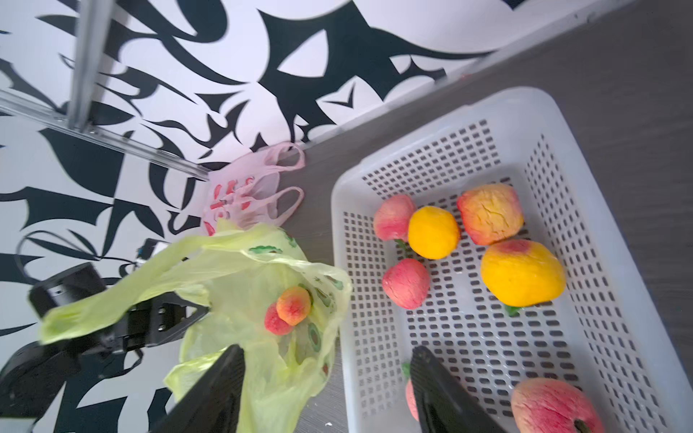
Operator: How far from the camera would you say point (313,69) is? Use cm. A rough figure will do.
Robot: 43 centimeters
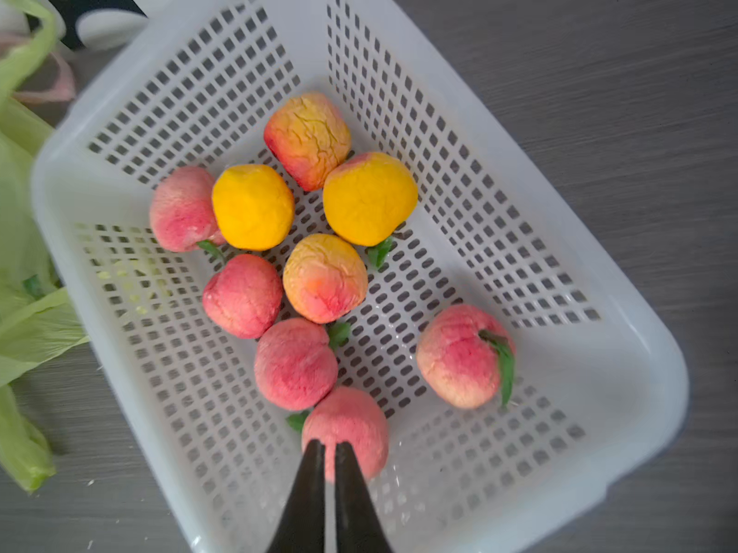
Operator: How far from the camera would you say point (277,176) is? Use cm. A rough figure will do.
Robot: 23 centimeters
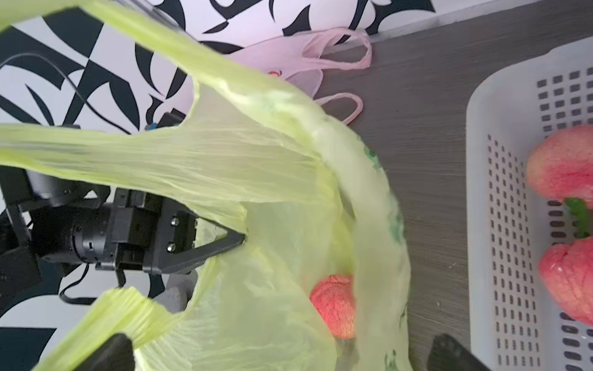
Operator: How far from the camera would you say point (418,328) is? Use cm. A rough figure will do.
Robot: 35 centimeters
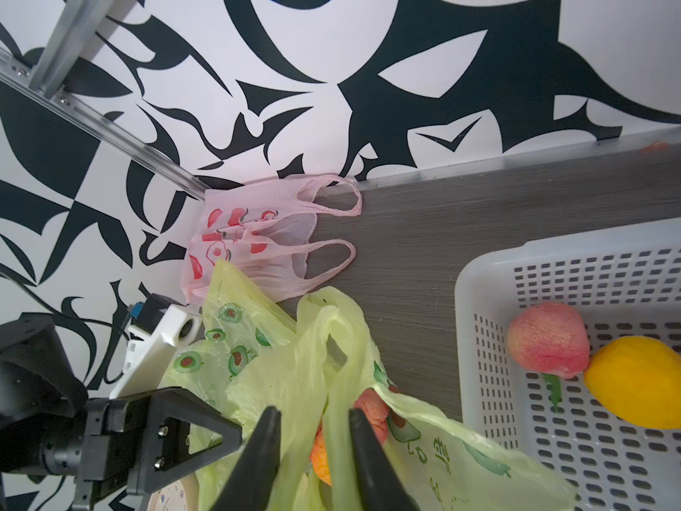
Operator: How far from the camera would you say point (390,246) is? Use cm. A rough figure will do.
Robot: 46 centimeters
